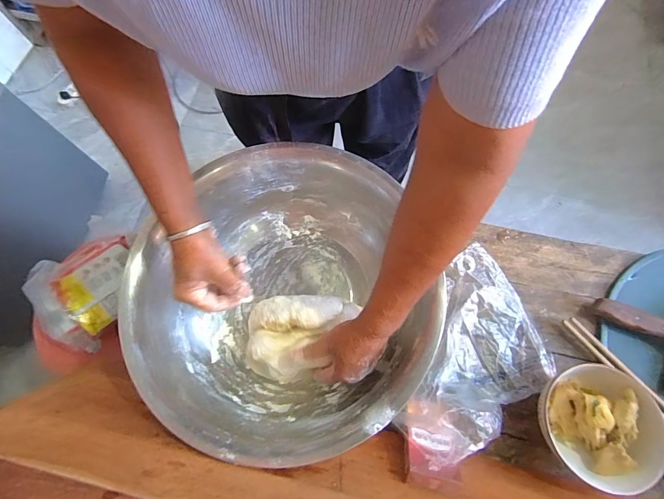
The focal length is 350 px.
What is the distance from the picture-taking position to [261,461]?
0.372 m

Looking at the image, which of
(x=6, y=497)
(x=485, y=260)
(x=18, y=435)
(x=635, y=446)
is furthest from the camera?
(x=485, y=260)

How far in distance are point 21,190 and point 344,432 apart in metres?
1.323

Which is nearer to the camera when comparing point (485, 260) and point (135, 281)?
point (135, 281)

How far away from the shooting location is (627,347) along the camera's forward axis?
1.660ft

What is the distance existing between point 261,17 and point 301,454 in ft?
1.293

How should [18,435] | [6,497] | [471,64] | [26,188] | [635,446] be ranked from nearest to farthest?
1. [471,64]
2. [6,497]
3. [18,435]
4. [635,446]
5. [26,188]

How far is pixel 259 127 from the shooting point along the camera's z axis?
1.788 feet

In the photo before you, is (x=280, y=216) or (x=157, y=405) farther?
(x=280, y=216)

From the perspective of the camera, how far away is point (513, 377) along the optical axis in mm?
510

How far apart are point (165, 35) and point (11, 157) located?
126.3 cm

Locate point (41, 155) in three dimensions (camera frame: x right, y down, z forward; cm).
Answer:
(-97.7, -31.6, 118.7)

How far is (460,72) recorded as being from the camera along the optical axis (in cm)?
22.2

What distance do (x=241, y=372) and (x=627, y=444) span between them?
1.654 ft

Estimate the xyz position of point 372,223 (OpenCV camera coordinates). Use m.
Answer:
(0.064, -0.041, 0.550)

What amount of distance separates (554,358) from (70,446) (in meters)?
0.608

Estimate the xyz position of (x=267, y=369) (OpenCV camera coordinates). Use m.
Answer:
(-0.086, 0.159, 0.475)

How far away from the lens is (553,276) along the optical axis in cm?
55.9

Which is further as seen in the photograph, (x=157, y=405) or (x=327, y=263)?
(x=327, y=263)

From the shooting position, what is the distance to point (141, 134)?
34.9cm

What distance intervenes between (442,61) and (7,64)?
1.951m

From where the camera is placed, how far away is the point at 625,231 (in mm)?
1130

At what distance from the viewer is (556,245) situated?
571 mm
